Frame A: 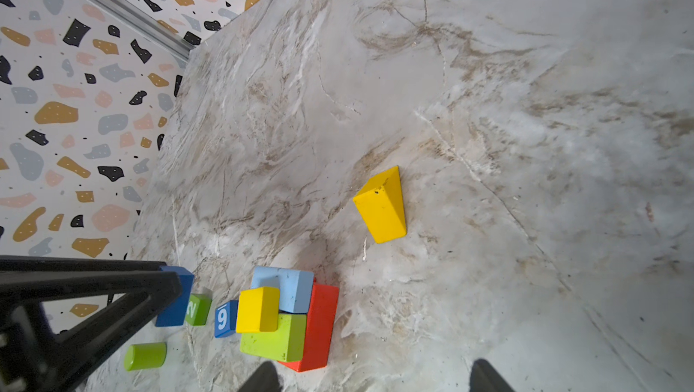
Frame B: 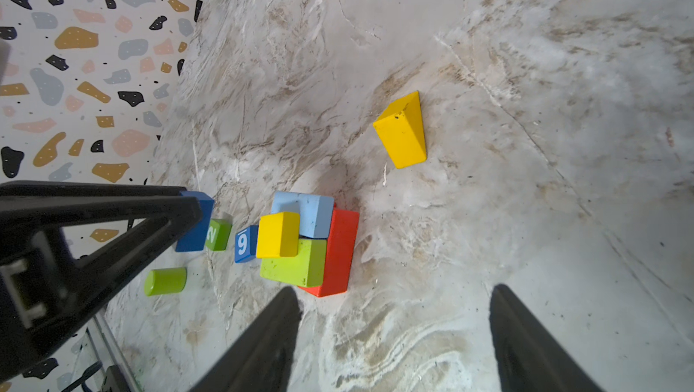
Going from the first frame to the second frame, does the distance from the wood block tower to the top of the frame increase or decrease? decrease
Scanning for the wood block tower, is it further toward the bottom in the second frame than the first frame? no
